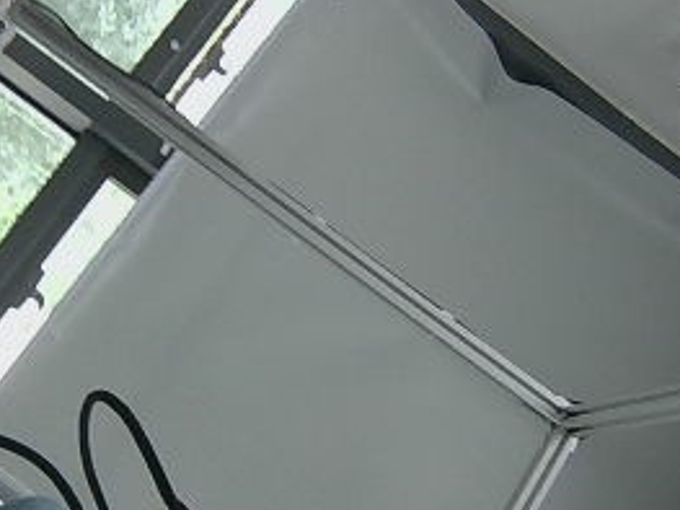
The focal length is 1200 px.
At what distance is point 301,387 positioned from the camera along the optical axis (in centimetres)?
279.8

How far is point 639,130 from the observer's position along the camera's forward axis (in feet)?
10.813

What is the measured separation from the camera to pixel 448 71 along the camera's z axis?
3194 millimetres

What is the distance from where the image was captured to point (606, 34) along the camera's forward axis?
3059 mm

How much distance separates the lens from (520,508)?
153.6 cm

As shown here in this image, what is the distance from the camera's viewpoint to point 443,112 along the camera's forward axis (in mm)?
3161

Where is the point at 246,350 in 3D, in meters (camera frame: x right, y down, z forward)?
(-0.217, 0.223, 2.786)

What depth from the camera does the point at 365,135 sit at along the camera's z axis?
10.121ft

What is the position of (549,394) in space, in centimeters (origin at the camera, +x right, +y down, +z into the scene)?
(27.1, 18.2, 157.5)

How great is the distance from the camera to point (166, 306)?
2.764 metres

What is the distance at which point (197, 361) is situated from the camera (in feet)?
9.020

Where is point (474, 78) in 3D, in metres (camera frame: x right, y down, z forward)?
(0.350, -0.460, 3.208)
